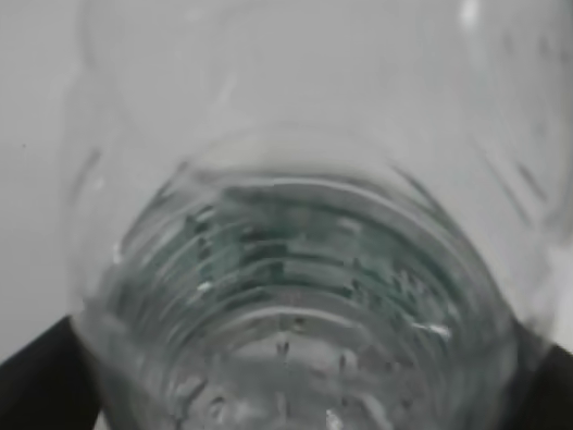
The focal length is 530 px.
From where this photo was taken, how far away is pixel (135, 152) (centimeters)?

25.8

Camera distance of pixel (394, 56) (centimeters)?

33.0

Out of pixel (523, 120) and pixel (144, 181), which is closer in?

pixel (144, 181)

Of pixel (418, 82) and pixel (63, 269), which has the smaller depth?

pixel (63, 269)

Find the depth of pixel (47, 192). (in centimeters)

22.0

